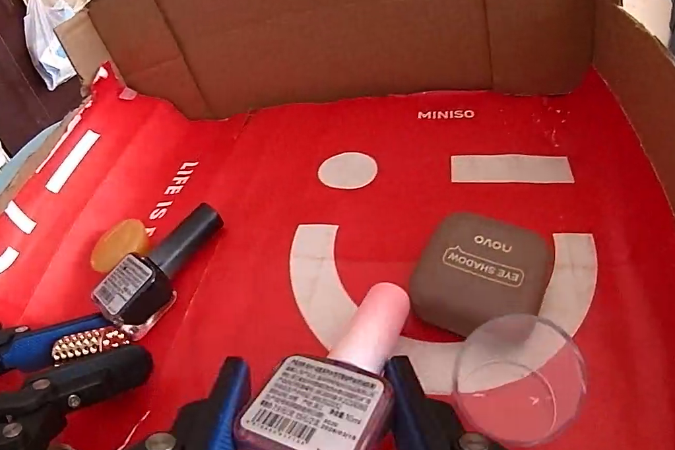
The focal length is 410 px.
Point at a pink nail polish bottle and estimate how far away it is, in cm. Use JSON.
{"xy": [312, 430], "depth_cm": 8.8}
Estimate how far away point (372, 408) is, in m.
0.093
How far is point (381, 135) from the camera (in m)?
0.226
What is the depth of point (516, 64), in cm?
20.1
